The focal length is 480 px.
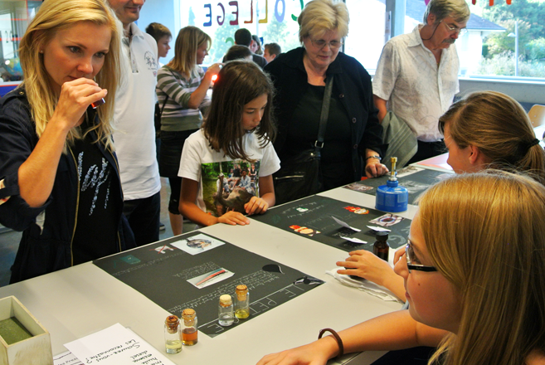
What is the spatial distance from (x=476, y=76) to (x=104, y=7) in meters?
4.75

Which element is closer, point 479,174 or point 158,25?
point 479,174

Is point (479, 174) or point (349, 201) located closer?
point (479, 174)

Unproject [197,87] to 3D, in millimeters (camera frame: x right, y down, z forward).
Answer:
(-563, -710, 3595)

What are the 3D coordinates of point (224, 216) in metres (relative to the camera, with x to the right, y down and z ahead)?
(-0.18, 0.13, 1.77)

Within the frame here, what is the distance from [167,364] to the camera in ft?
3.14

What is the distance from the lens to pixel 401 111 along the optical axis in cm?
281

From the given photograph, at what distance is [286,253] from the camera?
4.92ft

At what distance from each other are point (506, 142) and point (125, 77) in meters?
1.51

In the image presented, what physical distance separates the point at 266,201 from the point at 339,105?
2.09ft

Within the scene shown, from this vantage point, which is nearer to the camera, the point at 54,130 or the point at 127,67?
the point at 54,130

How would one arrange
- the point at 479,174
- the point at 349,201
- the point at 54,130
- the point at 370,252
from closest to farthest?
the point at 479,174 < the point at 54,130 < the point at 370,252 < the point at 349,201

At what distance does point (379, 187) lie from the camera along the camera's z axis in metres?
1.91

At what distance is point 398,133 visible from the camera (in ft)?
8.66

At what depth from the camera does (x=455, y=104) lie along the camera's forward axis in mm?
1622

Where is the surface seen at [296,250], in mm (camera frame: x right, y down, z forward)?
(77, 215, 1529)

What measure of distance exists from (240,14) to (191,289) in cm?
715

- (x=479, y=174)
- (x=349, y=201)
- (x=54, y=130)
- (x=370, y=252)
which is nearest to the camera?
(x=479, y=174)

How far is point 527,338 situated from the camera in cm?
75

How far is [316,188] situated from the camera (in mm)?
2315

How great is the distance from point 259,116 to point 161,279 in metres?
0.89

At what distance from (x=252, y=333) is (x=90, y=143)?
0.76m

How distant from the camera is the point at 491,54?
16.6 ft
